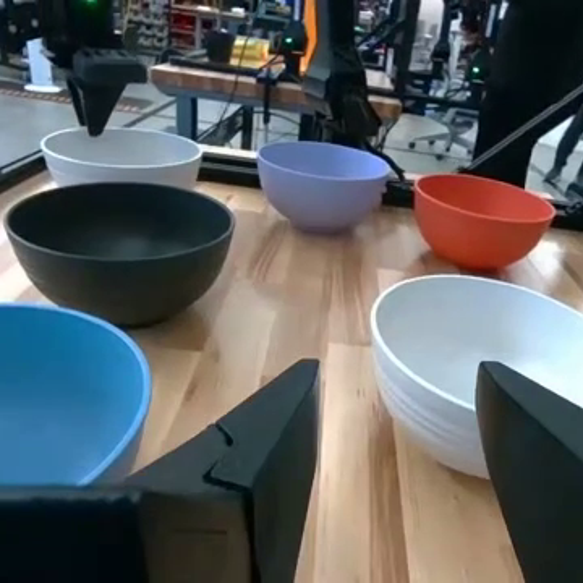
### To pick up the lavender bowl located at (321, 178), how wide is it across? No need to be exact. Use a full sentence.
From the image, the width of the lavender bowl located at (321, 178) is estimated at 13 centimeters.

### I want to know how far the black bowl located at (120, 245) is from the camera. No need to be exact. Use a full sentence.
From the lens, the black bowl located at (120, 245) is about 42 centimeters away.

### How far is the black bowl located at (120, 245) away from the lavender bowl located at (321, 178)? No need to be exact. Use a full sentence.
The lavender bowl located at (321, 178) lies at a distance from the black bowl located at (120, 245) of about 20 centimeters.

